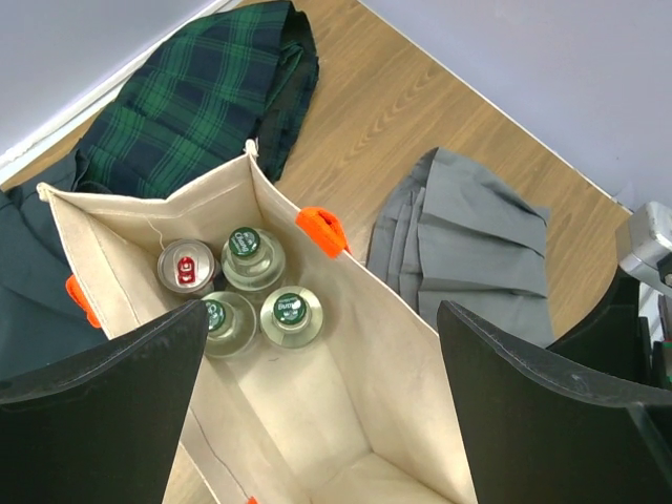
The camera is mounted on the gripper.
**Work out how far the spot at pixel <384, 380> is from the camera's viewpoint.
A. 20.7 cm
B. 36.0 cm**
B.

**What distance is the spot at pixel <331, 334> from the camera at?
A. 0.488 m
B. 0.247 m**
A.

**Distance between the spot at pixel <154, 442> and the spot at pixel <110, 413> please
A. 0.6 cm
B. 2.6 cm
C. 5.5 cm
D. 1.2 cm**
B.

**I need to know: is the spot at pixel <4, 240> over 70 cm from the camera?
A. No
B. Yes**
A.

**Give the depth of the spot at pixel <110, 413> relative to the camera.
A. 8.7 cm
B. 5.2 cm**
A.

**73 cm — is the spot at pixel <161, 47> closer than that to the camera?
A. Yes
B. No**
A.

